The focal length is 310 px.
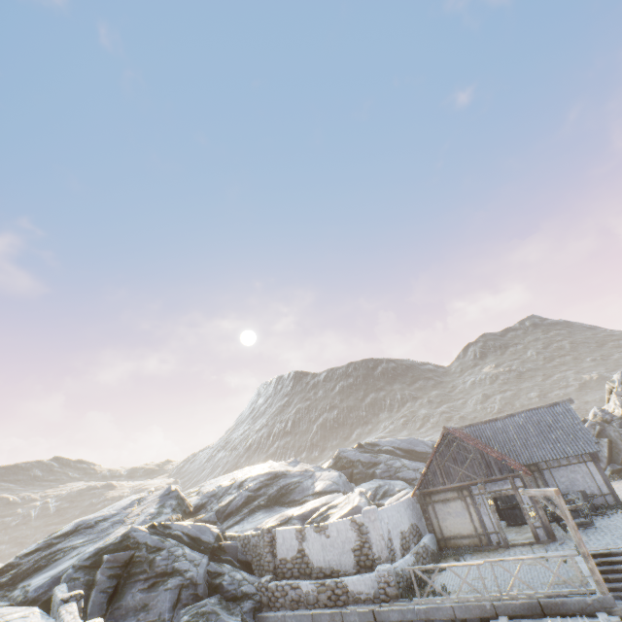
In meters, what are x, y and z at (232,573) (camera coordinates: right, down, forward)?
(-4.04, 13.59, 16.08)

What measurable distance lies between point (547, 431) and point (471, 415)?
211 ft

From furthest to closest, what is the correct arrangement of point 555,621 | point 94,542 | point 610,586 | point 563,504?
1. point 94,542
2. point 610,586
3. point 563,504
4. point 555,621

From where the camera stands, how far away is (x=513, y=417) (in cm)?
2272

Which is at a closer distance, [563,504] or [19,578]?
[563,504]

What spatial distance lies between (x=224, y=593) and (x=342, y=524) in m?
6.49

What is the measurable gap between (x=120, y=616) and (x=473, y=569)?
1606cm

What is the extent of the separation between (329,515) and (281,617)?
697 cm

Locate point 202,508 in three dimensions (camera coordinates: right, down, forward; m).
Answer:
(-9.13, 16.66, 26.20)

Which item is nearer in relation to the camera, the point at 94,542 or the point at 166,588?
the point at 166,588

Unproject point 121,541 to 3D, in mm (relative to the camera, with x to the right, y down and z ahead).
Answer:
(-9829, 12003, 16172)

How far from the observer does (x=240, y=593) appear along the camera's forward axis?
591 inches

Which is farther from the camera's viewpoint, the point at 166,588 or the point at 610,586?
the point at 166,588

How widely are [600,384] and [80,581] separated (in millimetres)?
94550

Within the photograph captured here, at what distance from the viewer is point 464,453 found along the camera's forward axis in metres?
17.6

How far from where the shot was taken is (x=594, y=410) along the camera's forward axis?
2836cm

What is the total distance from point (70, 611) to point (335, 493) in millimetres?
20219

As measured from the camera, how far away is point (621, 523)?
15.4 metres

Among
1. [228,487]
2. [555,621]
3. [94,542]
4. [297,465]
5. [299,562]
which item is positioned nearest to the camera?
[555,621]

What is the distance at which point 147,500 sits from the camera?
77.8ft

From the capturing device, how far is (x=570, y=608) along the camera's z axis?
32.9ft

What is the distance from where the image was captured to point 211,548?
1695 centimetres

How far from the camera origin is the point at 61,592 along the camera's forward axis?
540 inches
